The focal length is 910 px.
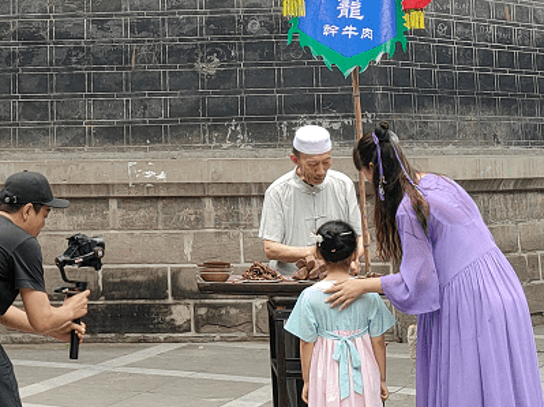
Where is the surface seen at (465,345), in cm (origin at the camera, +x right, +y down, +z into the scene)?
(78, 58, 386)

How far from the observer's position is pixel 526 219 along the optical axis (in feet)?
33.7

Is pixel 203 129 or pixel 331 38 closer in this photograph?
pixel 331 38

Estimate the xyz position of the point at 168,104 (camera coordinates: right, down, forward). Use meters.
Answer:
(-1.03, -0.99, 9.02)

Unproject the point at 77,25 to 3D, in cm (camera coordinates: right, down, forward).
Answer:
(-195, -180, 896)

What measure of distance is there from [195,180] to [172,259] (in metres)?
0.80

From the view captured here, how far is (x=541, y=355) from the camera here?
847 centimetres

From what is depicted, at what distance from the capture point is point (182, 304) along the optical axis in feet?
29.0

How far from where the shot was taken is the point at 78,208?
872cm

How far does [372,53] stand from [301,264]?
2.73m

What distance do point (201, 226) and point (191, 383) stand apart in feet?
6.95

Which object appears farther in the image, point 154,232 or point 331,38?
point 154,232

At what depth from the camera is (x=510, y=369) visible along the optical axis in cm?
390

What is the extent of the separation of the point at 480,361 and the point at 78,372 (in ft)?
14.6

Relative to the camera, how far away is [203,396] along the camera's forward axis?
6.61m

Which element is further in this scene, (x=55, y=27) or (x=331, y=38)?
(x=55, y=27)

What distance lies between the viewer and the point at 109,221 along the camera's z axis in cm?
872

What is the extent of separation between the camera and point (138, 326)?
878 centimetres

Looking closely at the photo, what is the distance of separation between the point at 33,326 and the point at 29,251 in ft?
0.95

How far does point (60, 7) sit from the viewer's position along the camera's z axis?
8953mm

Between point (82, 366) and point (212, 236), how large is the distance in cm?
187
